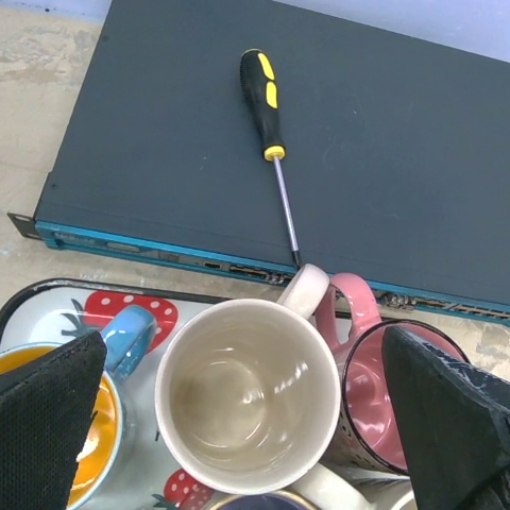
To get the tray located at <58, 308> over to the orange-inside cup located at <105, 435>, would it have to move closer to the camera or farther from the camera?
closer
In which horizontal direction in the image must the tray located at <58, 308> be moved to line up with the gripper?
right
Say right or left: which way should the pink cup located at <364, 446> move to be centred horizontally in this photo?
left
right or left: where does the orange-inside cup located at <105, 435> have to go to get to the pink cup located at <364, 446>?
right
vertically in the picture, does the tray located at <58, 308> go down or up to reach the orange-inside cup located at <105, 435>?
down
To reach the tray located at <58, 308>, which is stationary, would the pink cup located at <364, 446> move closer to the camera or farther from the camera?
farther
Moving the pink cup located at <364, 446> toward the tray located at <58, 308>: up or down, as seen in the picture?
up
